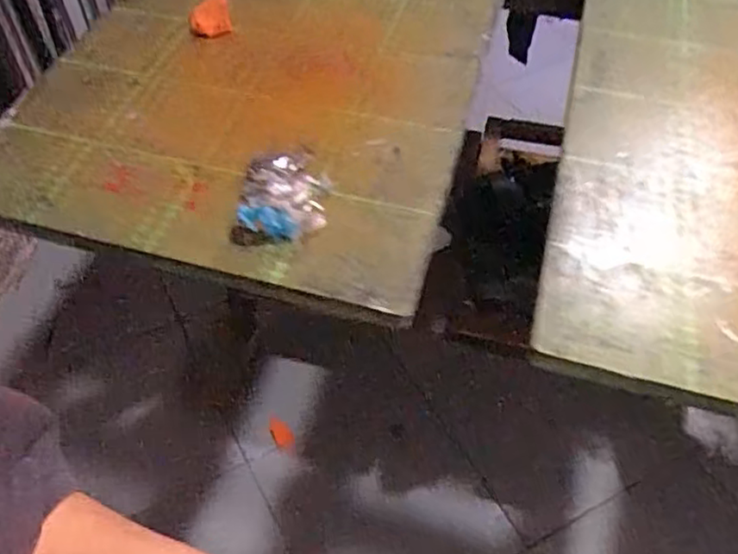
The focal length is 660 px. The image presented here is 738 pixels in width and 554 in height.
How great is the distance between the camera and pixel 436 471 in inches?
51.62

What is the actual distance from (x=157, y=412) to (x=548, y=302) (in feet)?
2.790

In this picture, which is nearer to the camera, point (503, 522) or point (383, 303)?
point (383, 303)

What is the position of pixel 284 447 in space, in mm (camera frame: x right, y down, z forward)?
(-175, 348, 1347)

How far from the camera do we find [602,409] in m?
1.227

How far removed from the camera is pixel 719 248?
508 mm

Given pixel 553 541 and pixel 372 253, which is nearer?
pixel 372 253

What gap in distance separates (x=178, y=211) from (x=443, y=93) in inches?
12.52

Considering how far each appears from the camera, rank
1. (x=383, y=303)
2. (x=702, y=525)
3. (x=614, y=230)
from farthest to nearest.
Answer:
(x=702, y=525)
(x=614, y=230)
(x=383, y=303)

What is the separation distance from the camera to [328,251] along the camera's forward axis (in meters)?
0.478

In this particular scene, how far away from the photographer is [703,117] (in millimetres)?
603

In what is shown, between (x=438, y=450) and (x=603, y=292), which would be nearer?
(x=603, y=292)

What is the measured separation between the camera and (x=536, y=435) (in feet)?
4.164

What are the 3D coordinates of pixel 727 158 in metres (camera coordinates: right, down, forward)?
(0.292, -0.097, 0.565)

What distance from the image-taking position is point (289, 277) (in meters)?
0.462

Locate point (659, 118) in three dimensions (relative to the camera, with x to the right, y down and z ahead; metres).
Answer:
(0.254, -0.139, 0.603)

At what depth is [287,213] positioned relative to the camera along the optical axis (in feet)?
1.555

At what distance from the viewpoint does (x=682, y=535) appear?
1.225 meters

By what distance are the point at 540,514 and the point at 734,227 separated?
2.937 ft

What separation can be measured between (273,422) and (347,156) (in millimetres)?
919

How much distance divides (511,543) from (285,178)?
1.024 m

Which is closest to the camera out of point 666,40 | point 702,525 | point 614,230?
point 614,230

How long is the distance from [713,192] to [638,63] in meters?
0.182
